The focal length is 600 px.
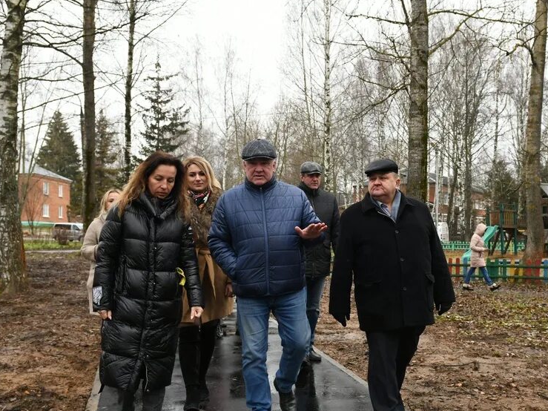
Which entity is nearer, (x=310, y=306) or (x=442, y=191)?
(x=310, y=306)

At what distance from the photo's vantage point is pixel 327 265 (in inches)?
229

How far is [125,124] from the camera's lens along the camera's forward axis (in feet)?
75.3

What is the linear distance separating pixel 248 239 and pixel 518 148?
36.9 m

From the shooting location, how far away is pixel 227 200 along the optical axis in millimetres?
4322

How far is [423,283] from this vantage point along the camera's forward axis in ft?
13.4

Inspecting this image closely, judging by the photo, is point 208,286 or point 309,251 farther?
point 309,251

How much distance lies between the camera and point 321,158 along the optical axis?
38.9m

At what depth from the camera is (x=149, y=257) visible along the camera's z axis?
3995 millimetres

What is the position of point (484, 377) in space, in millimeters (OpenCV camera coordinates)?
(2122, 1738, 5874)

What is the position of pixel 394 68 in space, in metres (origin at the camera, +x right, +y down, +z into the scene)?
(6.24, -7.08, 31.13)

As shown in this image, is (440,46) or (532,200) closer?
(440,46)

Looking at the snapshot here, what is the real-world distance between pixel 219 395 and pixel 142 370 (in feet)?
4.84

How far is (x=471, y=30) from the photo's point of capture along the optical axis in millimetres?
11627

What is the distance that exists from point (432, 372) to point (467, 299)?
621 centimetres

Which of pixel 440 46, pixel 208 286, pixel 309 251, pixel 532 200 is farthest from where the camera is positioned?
pixel 532 200

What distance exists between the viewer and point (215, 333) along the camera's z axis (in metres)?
4.91

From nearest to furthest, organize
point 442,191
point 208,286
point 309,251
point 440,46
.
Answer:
point 208,286, point 309,251, point 440,46, point 442,191

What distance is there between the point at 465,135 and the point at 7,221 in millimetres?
29188

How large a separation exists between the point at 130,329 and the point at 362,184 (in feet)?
140

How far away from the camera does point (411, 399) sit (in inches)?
205

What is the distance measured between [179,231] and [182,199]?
0.77ft

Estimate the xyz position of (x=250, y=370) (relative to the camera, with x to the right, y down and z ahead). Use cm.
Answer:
(-16, 115, 420)
